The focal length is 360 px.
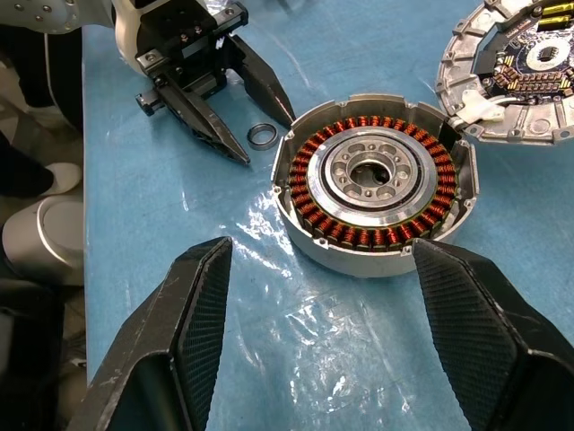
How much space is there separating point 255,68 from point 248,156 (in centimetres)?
5.8

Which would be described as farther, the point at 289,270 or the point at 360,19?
the point at 360,19

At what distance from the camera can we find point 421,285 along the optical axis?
10.3cm

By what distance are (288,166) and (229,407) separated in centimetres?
11.6

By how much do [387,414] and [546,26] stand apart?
0.182 meters

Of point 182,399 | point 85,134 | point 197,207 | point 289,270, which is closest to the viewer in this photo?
point 182,399

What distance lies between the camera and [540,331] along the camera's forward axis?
62mm

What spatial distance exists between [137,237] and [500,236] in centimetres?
19.7

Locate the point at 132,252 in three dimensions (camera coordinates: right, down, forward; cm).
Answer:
(-8.7, 2.0, 20.3)

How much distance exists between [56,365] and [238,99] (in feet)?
0.850

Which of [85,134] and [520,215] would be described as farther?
[85,134]

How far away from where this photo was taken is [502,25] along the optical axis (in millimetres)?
167

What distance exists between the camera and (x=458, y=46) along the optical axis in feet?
0.585

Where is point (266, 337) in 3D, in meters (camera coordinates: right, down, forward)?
(-0.008, 0.056, 0.167)

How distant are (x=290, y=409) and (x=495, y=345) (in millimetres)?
109

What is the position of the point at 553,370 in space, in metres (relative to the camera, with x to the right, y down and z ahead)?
(0.044, 0.025, 0.057)

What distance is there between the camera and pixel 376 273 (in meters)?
0.155

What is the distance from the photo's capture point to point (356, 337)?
159mm

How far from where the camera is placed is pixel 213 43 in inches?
8.88

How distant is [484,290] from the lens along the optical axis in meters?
0.070

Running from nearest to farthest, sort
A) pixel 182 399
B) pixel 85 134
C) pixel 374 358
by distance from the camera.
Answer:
pixel 182 399
pixel 374 358
pixel 85 134

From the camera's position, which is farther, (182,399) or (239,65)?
(239,65)

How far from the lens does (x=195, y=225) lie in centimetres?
20.5
